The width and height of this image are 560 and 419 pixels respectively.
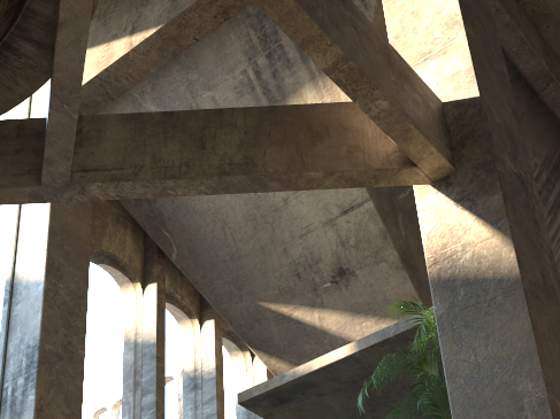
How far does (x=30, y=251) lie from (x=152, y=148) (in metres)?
3.55

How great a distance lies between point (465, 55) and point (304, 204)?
317 cm

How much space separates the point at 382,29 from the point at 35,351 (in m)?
4.48

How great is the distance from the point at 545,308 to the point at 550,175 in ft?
19.8

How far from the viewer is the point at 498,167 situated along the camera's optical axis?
6.89 metres

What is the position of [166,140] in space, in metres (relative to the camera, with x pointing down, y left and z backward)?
(-0.47, 0.80, -7.19)

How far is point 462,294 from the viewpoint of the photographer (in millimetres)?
6496

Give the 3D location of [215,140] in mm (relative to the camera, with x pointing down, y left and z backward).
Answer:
(-471, 452, -7193)

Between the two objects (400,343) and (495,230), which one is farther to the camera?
(400,343)

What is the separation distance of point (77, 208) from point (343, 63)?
5149mm

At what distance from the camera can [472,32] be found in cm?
784

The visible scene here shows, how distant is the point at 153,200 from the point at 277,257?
163 centimetres

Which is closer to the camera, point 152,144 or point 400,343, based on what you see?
point 152,144

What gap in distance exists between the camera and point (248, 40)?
10.6 metres

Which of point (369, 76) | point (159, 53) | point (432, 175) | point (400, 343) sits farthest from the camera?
point (159, 53)

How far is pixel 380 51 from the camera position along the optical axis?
6815 mm

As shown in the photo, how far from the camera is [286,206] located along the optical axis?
413 inches

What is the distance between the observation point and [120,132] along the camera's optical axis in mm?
7245

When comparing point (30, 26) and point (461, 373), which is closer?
point (461, 373)

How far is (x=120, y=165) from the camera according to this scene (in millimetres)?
7041

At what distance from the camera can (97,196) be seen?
277 inches

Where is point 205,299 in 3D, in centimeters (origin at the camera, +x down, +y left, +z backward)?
(106, 89, -1198)

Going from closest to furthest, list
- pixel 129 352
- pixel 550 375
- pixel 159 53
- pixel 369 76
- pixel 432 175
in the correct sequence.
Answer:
pixel 550 375 → pixel 369 76 → pixel 432 175 → pixel 159 53 → pixel 129 352
